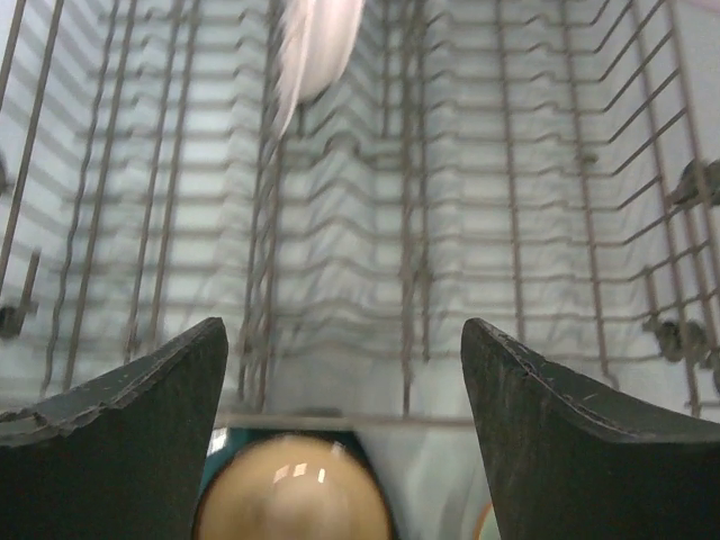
The point at column 122, row 101 — depth in centimeters? Tell me briefly. The depth is 40.2 centimetres.
Estimate how far from the lens the point at column 235, row 39 is. Answer in centimeters. Tell me briefly. Depth: 42.0 centimetres.
The point at column 620, row 516 or the point at column 419, row 38, which one's closer? Tell me briefly. That would be the point at column 620, row 516.
I'm trying to tell which is farther from the camera, the point at column 142, row 395 or the point at column 267, row 81. Tell me briefly. The point at column 267, row 81 is further.
20 centimetres: is the point at column 496, row 80 farther than that from the camera? Reply YES or NO. YES.
